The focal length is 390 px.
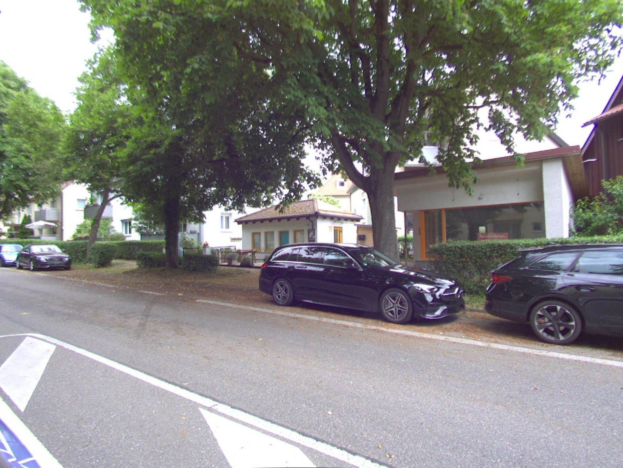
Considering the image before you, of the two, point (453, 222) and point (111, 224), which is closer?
point (453, 222)

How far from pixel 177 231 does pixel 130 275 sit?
9.79ft

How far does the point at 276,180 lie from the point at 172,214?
5.90 metres

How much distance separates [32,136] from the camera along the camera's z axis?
49.4 ft

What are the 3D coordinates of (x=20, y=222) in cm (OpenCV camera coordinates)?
(-3965, -148, 5200)

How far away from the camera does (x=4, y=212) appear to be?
3464cm

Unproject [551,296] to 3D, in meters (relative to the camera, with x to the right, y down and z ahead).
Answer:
(3.53, 0.90, 5.81)

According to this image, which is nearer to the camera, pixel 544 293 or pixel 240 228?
pixel 544 293

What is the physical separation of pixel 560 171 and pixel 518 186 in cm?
137

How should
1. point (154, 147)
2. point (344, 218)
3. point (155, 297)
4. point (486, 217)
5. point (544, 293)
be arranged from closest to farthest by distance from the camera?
point (544, 293) → point (155, 297) → point (154, 147) → point (486, 217) → point (344, 218)

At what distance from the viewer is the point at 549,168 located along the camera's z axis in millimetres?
12362

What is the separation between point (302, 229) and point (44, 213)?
3599 centimetres

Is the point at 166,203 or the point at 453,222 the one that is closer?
the point at 166,203

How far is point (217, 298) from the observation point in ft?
33.3

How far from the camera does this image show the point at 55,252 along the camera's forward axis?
21.3m

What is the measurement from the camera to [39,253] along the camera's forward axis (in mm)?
22379

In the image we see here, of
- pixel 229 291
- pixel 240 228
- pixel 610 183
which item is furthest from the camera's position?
pixel 240 228

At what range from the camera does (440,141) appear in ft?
35.4

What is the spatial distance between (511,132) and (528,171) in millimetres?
5557

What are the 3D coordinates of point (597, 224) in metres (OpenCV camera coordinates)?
(9.38, -0.32, 12.99)

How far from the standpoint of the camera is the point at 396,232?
10.6 metres

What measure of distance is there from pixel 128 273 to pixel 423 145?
14.4 meters

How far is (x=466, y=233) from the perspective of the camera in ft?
62.3
